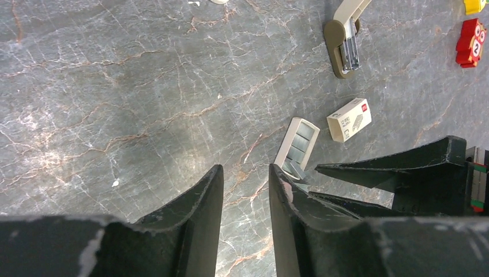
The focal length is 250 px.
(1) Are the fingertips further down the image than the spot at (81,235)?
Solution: no
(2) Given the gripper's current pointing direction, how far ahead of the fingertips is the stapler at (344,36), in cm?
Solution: 15.6 centimeters
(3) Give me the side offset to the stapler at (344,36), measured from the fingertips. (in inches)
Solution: right by 3.9 inches
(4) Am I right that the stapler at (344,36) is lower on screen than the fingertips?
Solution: no
